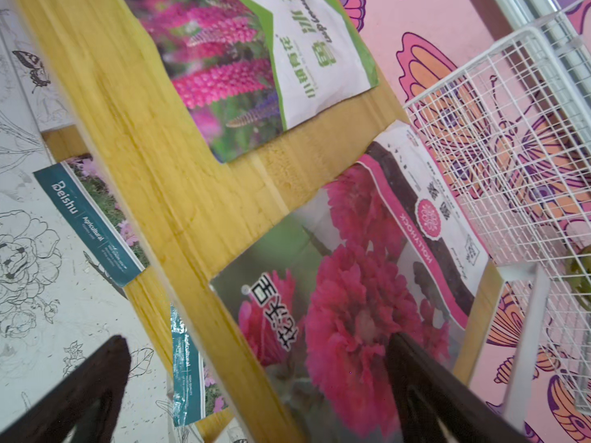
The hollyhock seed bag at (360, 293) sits six centimetres from the gripper's fingertips.
